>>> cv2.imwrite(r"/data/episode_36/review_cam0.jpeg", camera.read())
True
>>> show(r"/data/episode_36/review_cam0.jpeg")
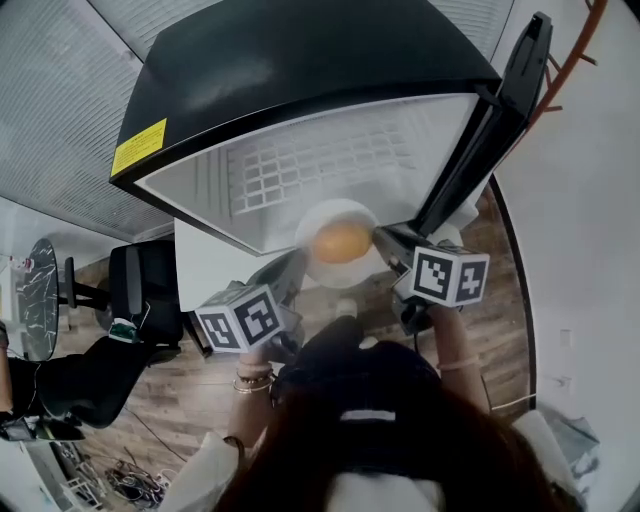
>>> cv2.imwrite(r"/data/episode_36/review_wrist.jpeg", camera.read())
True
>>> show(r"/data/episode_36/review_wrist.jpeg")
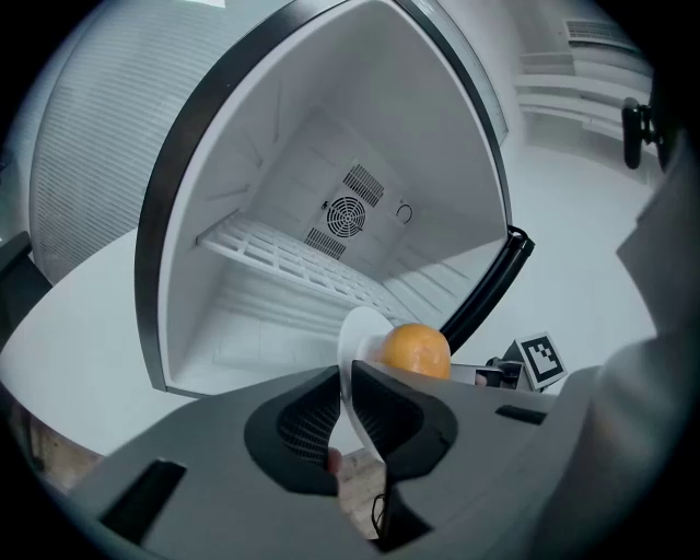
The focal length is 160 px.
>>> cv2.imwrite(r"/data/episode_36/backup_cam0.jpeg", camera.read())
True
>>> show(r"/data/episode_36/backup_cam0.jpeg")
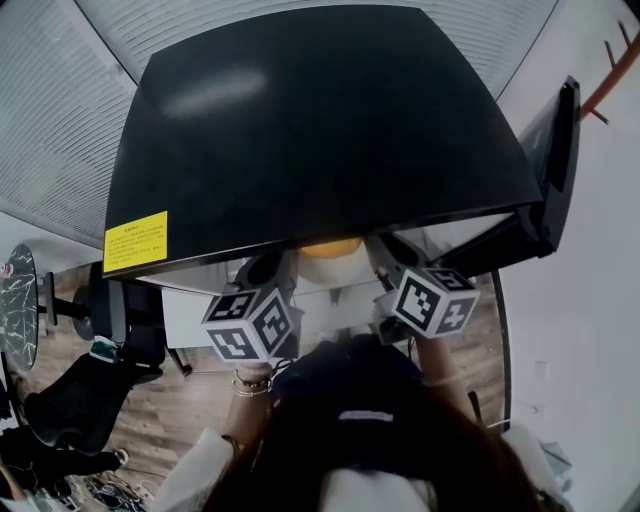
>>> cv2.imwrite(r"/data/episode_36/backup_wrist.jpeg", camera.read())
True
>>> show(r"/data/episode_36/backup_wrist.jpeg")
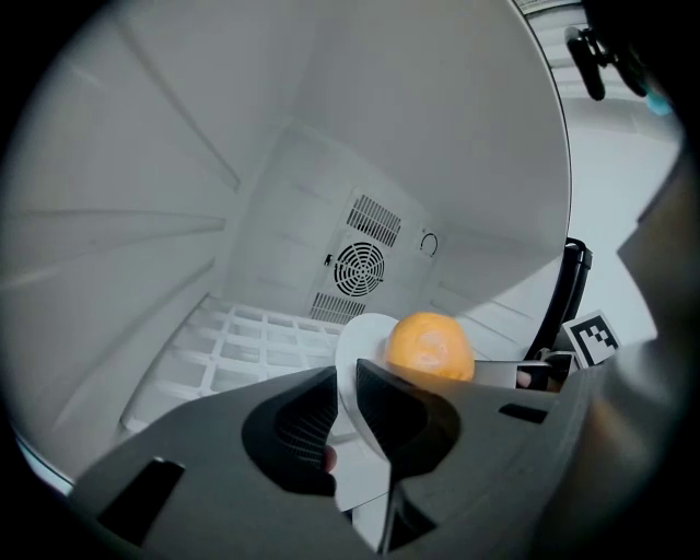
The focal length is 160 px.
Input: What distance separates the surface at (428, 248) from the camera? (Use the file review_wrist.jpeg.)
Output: Roughly 0.349 meters from the viewpoint.
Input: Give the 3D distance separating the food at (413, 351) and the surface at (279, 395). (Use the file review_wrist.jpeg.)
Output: I'd say 0.091 meters.
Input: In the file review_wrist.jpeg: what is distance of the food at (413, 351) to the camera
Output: 0.109 meters.
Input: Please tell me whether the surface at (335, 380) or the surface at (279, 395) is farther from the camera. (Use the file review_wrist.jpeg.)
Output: The surface at (335, 380) is the more distant one.
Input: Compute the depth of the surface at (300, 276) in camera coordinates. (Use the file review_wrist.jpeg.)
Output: About 0.165 meters from the camera.
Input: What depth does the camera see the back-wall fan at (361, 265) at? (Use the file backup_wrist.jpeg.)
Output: Estimated at 0.226 meters.
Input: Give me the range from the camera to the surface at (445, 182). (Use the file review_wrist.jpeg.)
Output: It's 0.224 meters away.
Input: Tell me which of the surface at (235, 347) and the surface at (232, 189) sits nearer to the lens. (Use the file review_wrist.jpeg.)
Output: the surface at (232, 189)
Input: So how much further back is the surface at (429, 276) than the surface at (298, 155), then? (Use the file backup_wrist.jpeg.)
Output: By about 0.149 meters.
